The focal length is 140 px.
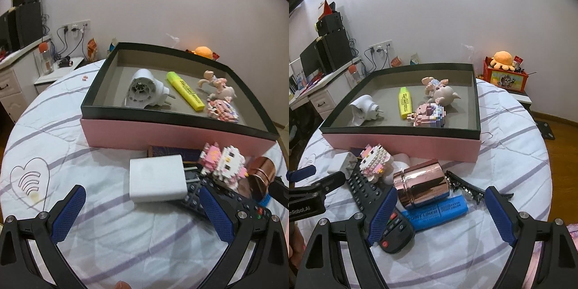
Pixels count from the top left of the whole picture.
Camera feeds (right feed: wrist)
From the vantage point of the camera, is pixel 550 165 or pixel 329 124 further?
pixel 550 165

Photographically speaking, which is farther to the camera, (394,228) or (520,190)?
(520,190)

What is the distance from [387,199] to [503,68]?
1.013 meters

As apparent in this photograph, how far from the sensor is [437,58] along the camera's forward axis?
994 millimetres

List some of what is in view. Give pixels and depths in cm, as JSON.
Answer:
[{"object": "pink-white block toy", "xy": [375, 162], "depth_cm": 15.0}, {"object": "red toy box", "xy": [504, 76], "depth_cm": 79.5}, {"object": "black hair clip", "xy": [472, 189], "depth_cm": 14.7}, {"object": "blue marker", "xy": [438, 213], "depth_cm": 13.2}, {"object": "copper cylinder", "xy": [423, 186], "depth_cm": 12.8}, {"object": "black remote", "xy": [380, 200], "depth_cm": 8.7}]

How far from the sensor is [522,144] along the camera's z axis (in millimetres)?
187

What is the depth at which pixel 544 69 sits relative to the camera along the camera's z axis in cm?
78.5

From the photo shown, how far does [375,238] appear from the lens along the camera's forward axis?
0.063 meters

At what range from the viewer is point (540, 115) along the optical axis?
116.8cm

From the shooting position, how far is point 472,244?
11.4 cm

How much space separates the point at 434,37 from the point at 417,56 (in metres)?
0.219

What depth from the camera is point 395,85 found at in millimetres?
348

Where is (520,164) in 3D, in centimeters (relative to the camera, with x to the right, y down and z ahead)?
(12.4, 2.7, 16.6)

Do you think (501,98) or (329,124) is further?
(501,98)

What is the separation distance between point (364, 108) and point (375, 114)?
2.5 centimetres

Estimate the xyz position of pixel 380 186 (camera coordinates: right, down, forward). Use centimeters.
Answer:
(-6.8, 5.2, 15.9)

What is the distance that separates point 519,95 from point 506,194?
0.963m

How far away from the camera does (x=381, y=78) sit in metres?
0.341
